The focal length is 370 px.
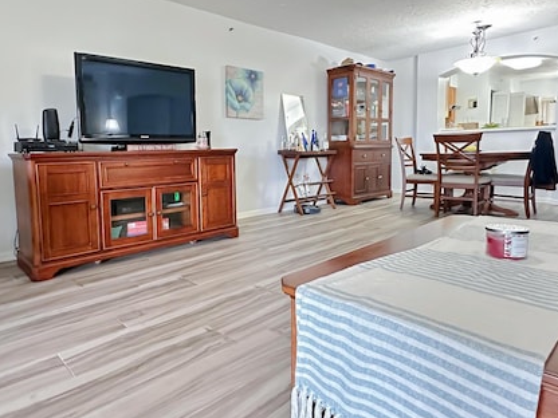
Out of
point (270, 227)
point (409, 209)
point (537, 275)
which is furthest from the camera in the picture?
point (409, 209)

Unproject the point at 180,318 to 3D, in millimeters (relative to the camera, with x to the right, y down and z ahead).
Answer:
(-512, 553, 1884)

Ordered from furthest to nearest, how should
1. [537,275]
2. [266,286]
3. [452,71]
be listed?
[452,71] > [266,286] > [537,275]

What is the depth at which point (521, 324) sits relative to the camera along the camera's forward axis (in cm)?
85

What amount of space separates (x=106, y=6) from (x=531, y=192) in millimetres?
5328

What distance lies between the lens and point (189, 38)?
3786 mm

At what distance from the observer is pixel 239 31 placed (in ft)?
14.1

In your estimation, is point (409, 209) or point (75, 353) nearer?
point (75, 353)

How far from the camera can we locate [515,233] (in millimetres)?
1313

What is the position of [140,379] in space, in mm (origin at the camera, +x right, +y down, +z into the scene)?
(-532, 644, 1391)

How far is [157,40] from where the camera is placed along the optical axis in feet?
11.4

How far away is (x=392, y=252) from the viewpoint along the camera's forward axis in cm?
141

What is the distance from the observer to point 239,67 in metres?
4.34

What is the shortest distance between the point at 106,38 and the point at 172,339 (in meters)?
2.77

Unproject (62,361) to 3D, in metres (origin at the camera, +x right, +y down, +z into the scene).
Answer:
(-0.90, 0.63, 1.47)

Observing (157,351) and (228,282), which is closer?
(157,351)

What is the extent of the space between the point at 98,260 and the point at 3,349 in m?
1.14

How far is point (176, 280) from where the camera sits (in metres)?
2.41

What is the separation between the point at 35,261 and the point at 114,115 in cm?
126

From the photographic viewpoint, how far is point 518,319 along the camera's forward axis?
875 millimetres

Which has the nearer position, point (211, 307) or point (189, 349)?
point (189, 349)

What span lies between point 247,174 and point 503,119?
6.26 m

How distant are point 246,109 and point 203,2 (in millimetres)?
1283
